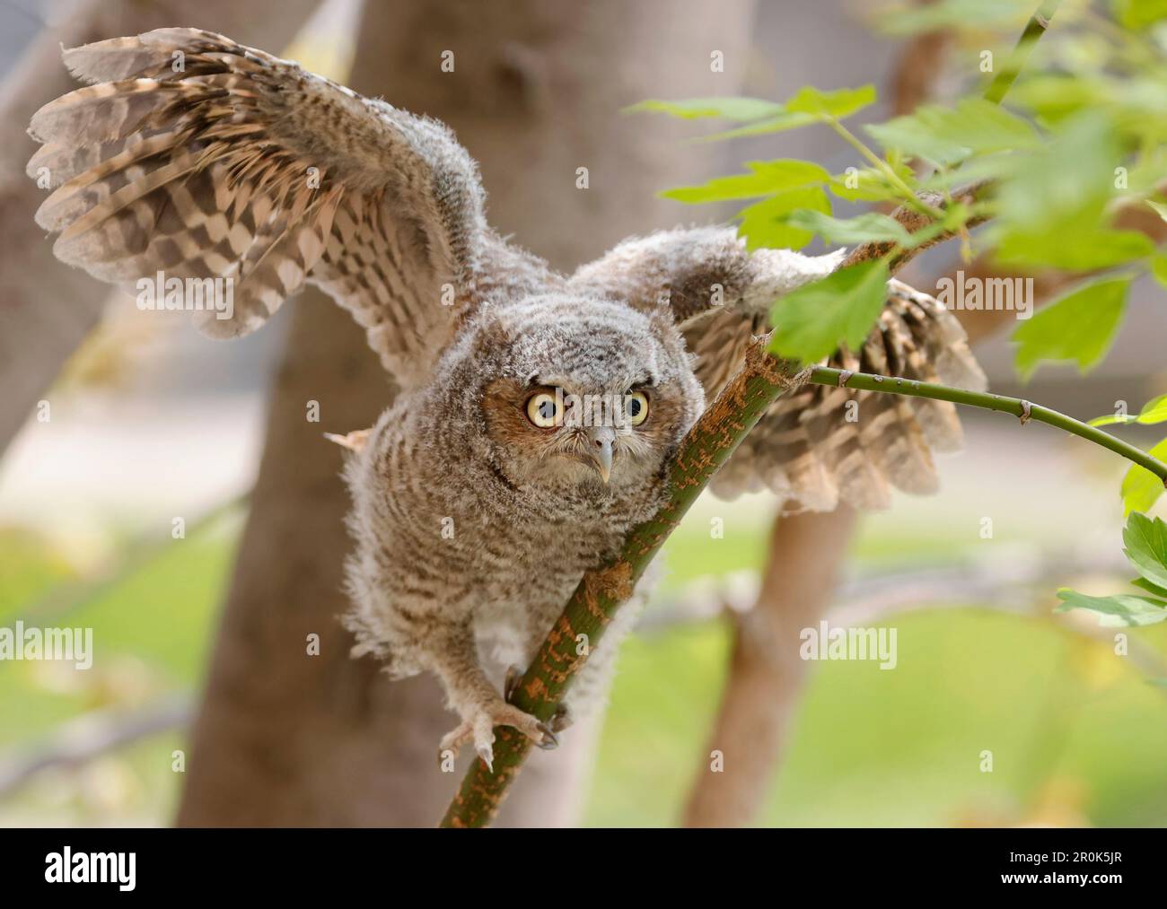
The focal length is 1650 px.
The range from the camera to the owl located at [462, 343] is 47.4 cm.
